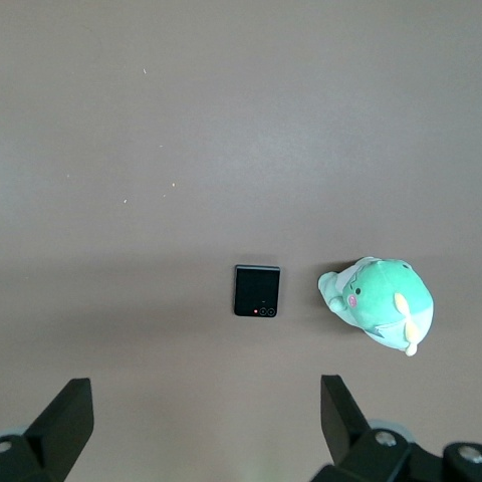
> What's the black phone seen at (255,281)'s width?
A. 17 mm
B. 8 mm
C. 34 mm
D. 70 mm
D
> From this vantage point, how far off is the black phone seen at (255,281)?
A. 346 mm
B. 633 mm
B
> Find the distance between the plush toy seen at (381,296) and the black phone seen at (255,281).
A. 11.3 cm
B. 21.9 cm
B
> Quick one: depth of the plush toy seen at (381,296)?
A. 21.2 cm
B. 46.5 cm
B
